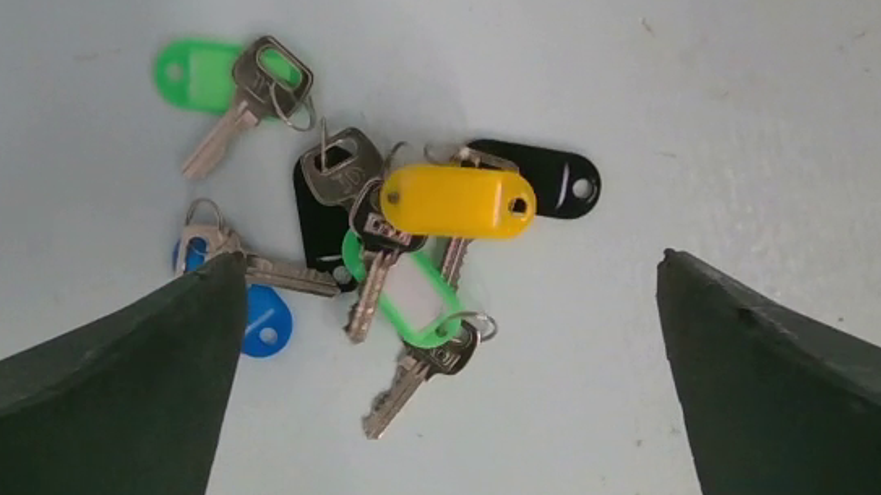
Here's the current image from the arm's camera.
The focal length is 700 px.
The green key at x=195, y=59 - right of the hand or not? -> nope
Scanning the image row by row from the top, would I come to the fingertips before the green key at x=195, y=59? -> Nope.
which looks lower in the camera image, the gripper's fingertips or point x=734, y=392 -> In the camera image, point x=734, y=392 appears lower than the gripper's fingertips.
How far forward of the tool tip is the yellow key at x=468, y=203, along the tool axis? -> Still 5.1 cm.
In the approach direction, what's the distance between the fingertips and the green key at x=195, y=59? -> 8.9 cm forward.
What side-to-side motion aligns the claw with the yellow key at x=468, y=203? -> About 0.4 cm to the right.
